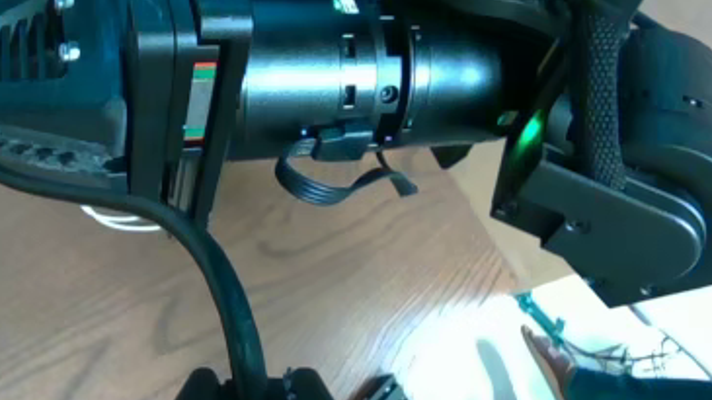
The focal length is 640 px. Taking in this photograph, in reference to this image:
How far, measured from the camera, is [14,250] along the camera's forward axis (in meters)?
0.512

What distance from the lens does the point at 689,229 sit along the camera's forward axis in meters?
0.187

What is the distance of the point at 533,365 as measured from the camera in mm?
967

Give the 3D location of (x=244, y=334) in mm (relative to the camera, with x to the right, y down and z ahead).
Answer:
(-17, 20, 95)

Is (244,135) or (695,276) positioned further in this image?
(695,276)

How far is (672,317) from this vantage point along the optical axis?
0.740 feet

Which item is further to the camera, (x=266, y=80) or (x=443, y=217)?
(x=443, y=217)

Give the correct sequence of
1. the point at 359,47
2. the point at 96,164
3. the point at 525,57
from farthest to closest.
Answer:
the point at 525,57, the point at 359,47, the point at 96,164

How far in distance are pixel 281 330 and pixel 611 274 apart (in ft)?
1.689

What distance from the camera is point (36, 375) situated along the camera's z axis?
1.602ft

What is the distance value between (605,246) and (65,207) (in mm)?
498

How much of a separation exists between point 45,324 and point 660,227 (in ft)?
1.578

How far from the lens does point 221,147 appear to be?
0.170 m

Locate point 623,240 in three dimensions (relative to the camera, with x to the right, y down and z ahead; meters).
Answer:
(0.074, 0.011, 0.193)

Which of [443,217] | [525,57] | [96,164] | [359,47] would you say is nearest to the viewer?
[96,164]

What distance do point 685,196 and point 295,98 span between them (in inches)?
4.38

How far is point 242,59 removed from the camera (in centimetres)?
15.0

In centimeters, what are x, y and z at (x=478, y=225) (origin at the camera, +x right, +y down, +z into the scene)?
(18.1, 3.8, 101.1)

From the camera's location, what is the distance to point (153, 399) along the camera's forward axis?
21.72 inches

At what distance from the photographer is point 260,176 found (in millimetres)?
741

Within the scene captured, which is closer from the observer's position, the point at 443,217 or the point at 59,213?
the point at 59,213

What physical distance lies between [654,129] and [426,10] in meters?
0.072

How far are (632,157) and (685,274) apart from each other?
0.047 metres
